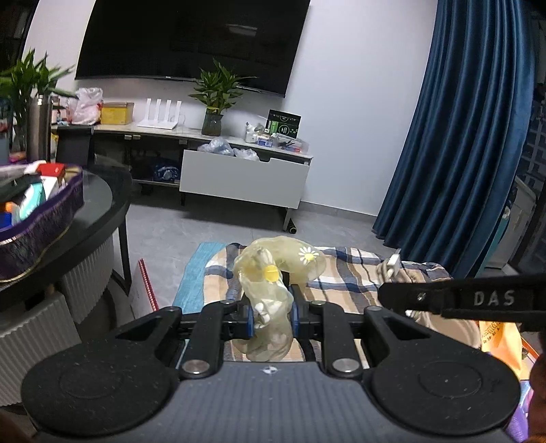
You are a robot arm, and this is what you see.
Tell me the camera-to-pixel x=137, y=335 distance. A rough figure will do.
About 78 mm.
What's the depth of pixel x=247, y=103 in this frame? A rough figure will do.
About 1423 mm.
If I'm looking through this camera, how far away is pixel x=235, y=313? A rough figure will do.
About 108 mm.
